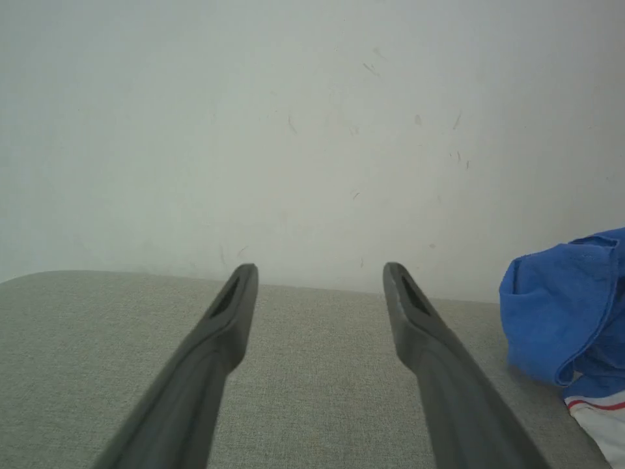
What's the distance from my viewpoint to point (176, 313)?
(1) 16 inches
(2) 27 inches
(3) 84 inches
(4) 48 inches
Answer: 1
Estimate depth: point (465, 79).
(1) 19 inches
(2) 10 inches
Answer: 1
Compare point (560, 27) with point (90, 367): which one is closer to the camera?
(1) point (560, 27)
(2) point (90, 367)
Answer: 2
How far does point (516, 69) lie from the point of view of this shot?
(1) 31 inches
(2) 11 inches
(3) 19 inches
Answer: 3
